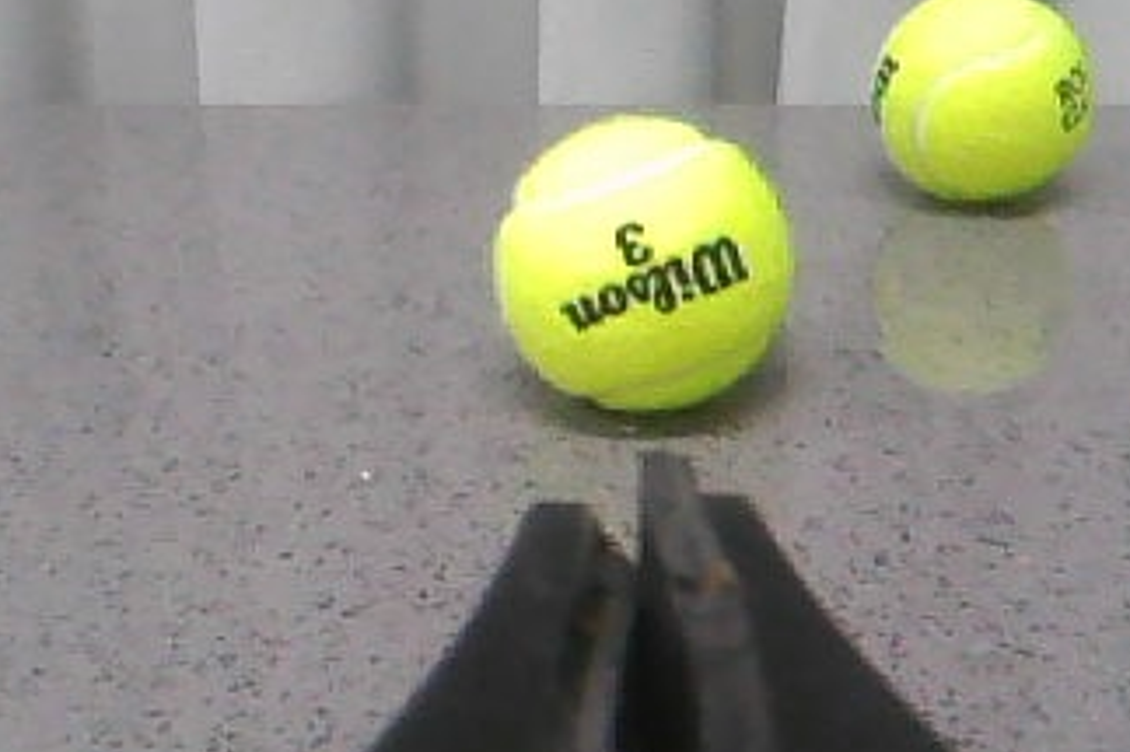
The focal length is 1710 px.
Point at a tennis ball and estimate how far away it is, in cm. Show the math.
Pixel: (645, 267)
Endpoints: (509, 212), (783, 318)
Size in the image = √((783 - 509)² + (318 - 212)²) = 294 px
Actual size ≈ 6.6 cm
Distance = focal length · actual size / size in the image = 1710 · 6.6 / 294 = 38.4 cm
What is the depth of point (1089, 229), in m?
0.520
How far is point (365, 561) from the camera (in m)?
0.342
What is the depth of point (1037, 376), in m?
0.418
